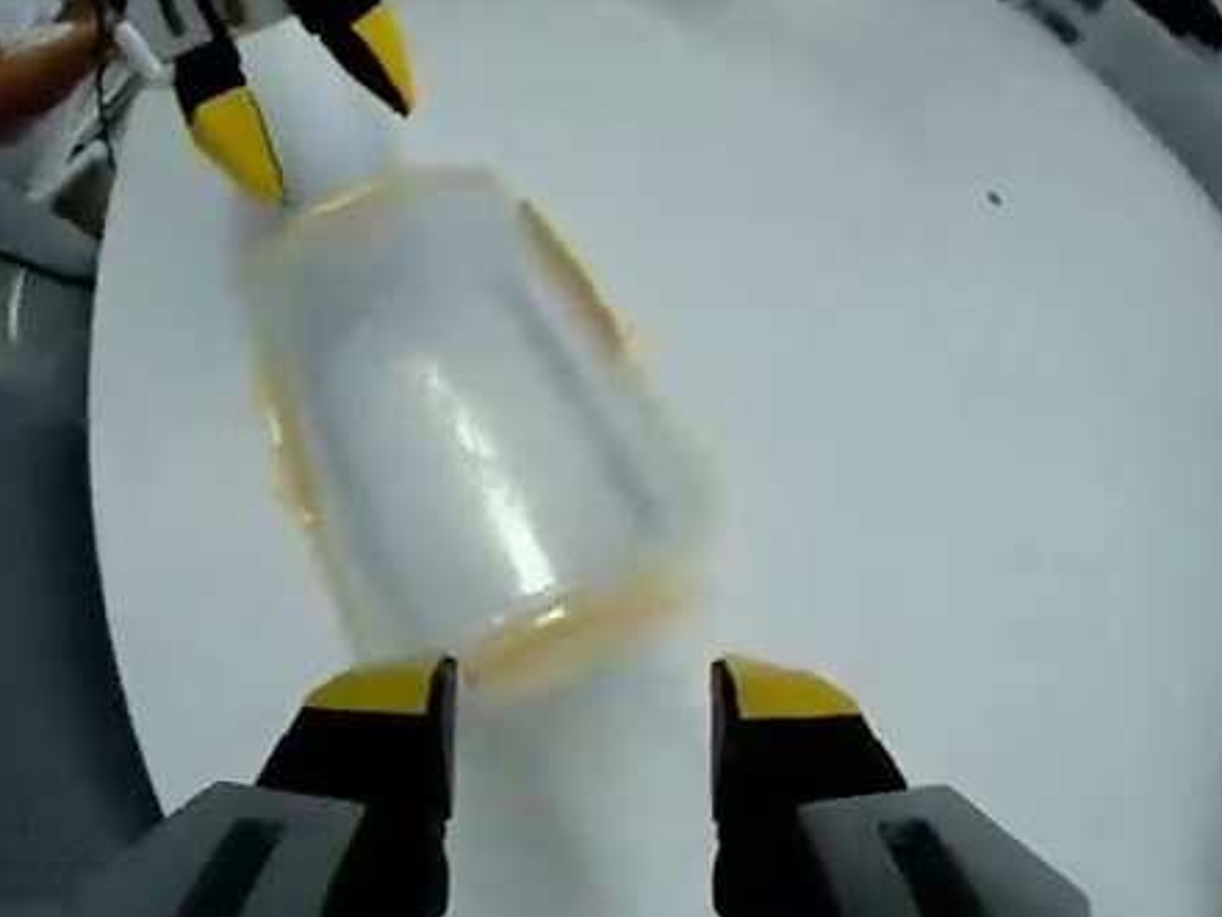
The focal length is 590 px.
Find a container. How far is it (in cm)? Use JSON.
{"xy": [466, 428], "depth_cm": 23.9}
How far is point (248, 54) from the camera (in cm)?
40.9
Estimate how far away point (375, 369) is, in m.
0.25
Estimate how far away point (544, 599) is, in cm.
20.8
